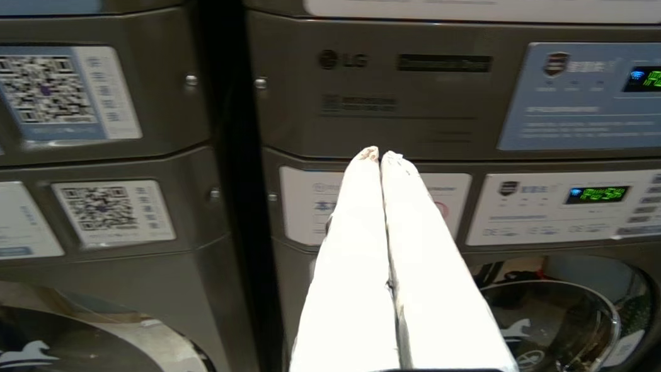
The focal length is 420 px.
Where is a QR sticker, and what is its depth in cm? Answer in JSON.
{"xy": [116, 211], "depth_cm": 43.1}
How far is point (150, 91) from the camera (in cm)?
35.6
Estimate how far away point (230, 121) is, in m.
0.44
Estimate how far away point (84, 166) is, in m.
0.39
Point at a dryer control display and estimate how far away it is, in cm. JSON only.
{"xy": [609, 96], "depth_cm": 36.7}
